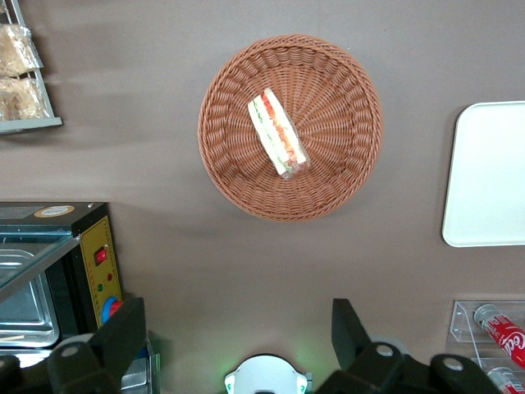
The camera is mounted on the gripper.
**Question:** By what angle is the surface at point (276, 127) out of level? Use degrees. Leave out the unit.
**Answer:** 46

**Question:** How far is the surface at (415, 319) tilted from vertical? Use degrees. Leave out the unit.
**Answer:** 90

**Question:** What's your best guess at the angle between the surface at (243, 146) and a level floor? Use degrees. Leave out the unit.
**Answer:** 2

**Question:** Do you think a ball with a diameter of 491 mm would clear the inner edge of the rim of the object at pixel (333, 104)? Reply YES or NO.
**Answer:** NO

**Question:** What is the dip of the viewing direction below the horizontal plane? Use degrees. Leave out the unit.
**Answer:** 72

